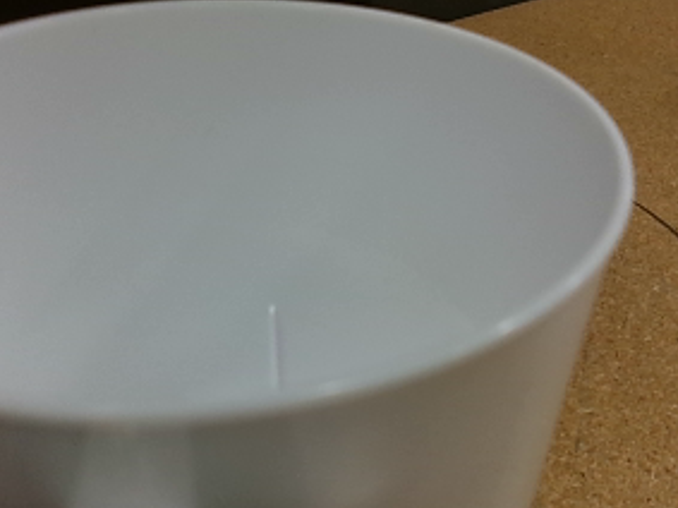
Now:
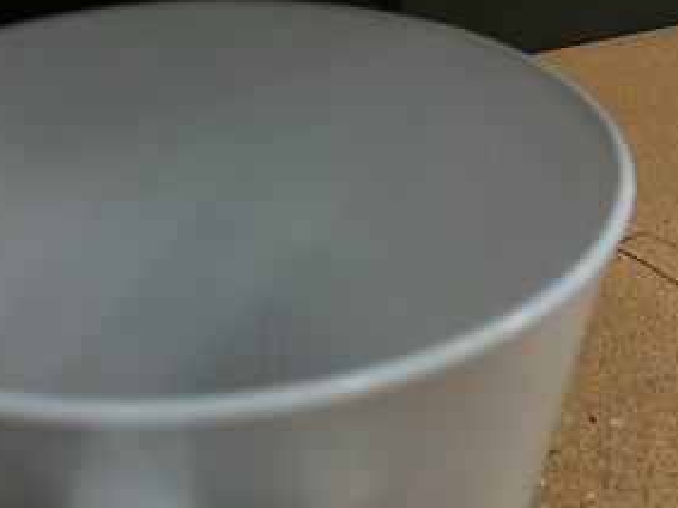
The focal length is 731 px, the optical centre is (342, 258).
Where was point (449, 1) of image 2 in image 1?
out of view
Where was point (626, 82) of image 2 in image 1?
[597, 27]
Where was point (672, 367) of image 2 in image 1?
[616, 262]
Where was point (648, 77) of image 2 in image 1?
[618, 21]
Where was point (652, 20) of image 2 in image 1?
out of view
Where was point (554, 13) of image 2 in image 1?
out of view
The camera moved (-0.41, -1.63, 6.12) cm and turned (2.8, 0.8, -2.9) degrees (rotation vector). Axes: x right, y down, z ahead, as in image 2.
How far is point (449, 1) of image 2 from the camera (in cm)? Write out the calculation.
Same point in image 1: out of view, so can't triangulate
Depth ≈ 51.5 cm
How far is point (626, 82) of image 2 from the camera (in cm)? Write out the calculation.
Same point in image 1: (597, 27)
Lens distortion: small
Corrected for the turn = (597, 27) rotated by (-2.8, -0.8, 2.9) degrees = (592, 79)
Shift in x = 592 − 626 = -34 px
Pixels from centre = 592 − 342 = 250 px
Depth = (focal length × move right − pixels from centre × move ahead) ÷ shift = (731 × (-0.41) − 250 × 6.12) ÷ (-34) = (-299.71 − 1530) ÷ (-34) = -1829.71 ÷ (-34) = 53.8 cm
